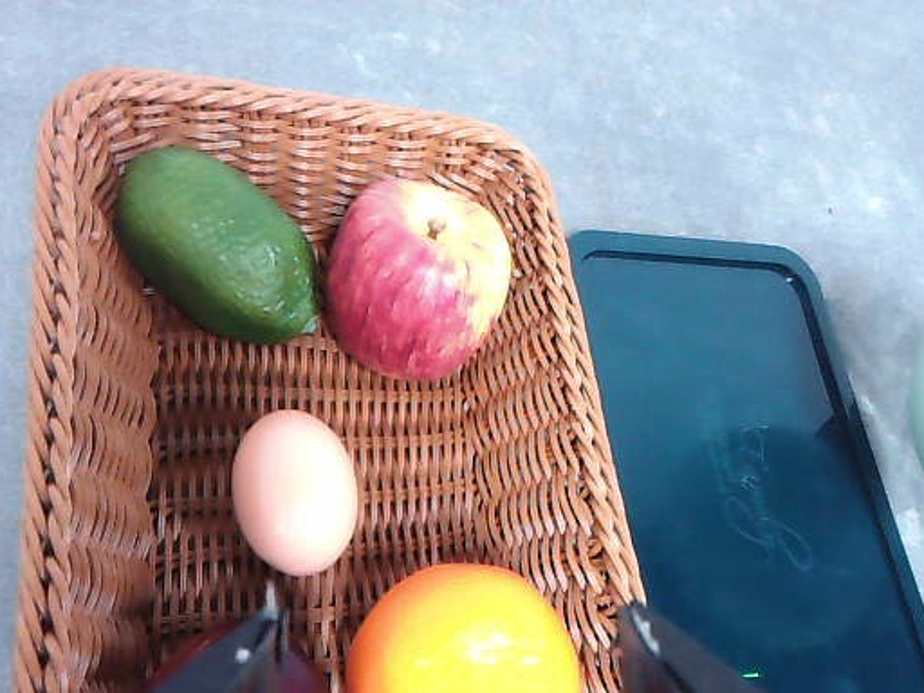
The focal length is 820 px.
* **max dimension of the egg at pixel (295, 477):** 2 inches.
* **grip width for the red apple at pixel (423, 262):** 3 inches.
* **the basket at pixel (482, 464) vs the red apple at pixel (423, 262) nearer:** The red apple.
